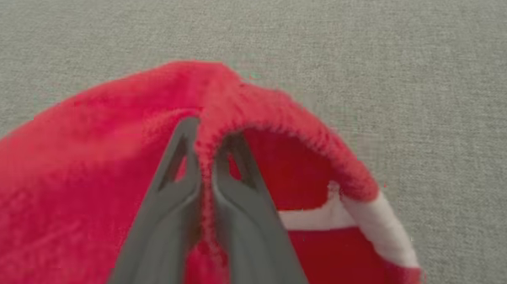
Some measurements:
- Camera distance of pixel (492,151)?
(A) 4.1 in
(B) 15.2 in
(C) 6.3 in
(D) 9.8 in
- (C) 6.3 in
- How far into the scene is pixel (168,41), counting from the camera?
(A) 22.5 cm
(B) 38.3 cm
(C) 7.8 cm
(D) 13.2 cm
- (A) 22.5 cm
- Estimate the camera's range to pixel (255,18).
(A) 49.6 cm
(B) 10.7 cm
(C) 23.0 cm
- (C) 23.0 cm
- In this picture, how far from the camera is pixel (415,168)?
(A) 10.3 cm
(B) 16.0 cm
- (B) 16.0 cm
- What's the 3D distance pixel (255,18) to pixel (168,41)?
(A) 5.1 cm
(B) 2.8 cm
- (A) 5.1 cm
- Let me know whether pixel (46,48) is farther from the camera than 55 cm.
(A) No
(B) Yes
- (A) No
